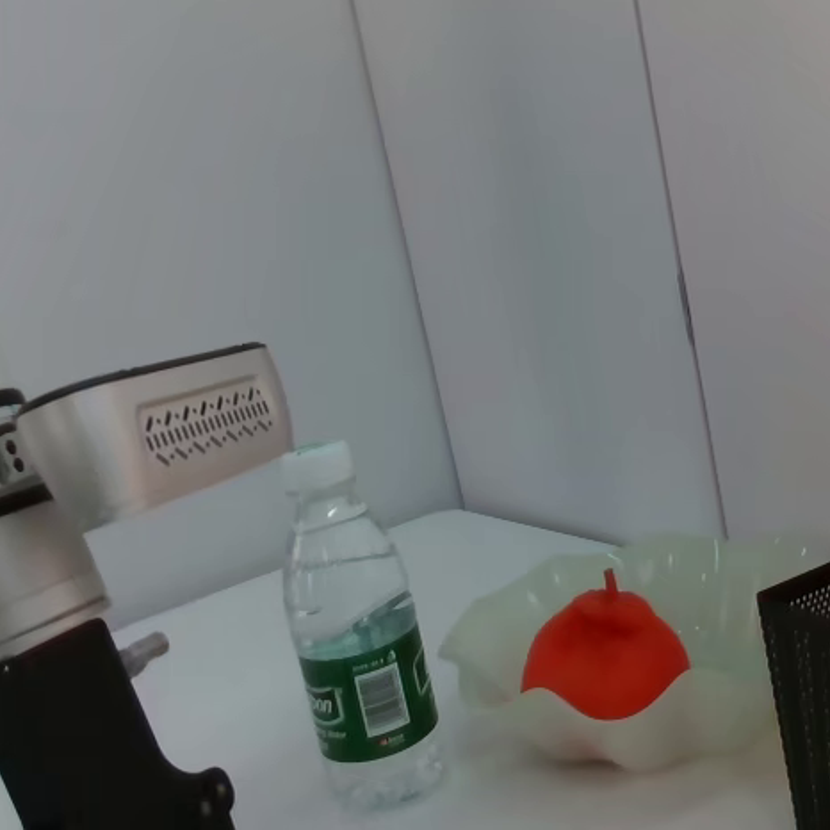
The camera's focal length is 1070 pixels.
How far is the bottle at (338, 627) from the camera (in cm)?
51.0
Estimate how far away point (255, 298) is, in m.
0.975
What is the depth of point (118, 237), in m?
0.906
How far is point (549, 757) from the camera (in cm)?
55.2
